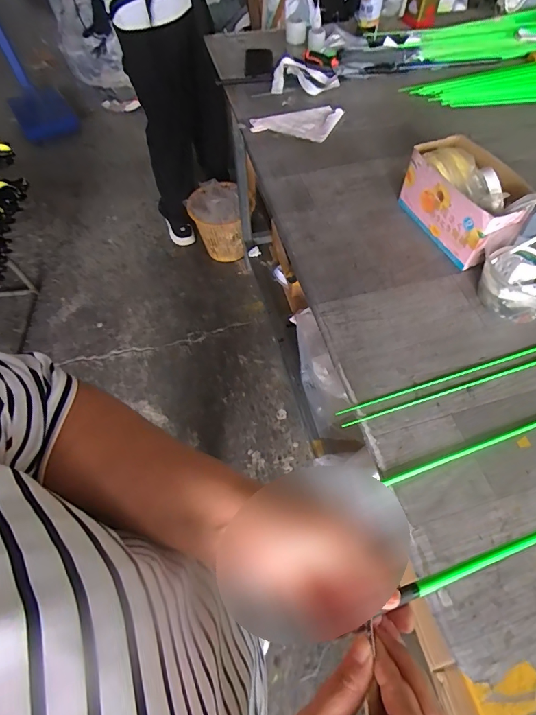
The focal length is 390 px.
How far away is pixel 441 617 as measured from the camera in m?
0.453

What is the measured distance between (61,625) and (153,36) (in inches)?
65.22

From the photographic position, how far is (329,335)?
63.7cm

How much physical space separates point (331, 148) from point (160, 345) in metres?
1.016

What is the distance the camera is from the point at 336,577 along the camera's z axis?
248mm

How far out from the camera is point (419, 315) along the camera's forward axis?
65.4 centimetres

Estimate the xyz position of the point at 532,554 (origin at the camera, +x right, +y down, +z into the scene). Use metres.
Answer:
(0.337, 0.250, 0.486)

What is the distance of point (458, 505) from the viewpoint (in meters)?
0.503

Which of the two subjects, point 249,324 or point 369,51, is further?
point 249,324

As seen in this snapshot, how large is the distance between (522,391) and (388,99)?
0.868 meters

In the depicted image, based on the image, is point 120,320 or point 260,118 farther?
point 120,320

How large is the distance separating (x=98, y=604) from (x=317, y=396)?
1140mm

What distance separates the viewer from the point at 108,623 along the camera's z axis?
17.1cm

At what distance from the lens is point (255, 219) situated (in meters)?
1.963

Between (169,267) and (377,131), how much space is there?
115.9cm

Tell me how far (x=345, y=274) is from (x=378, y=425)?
29.5cm

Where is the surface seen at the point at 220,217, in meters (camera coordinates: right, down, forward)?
(-0.206, -0.615, 1.703)

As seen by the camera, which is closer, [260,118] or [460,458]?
[460,458]

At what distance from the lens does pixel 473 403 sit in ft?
1.891

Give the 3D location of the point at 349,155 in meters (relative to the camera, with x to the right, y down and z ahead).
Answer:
(0.191, -0.468, 0.884)

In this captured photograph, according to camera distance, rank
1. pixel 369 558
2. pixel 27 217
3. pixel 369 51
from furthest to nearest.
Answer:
pixel 27 217 > pixel 369 51 > pixel 369 558

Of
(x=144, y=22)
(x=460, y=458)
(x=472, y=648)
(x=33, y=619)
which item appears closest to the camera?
(x=33, y=619)

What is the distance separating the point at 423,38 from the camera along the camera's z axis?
1.124 meters
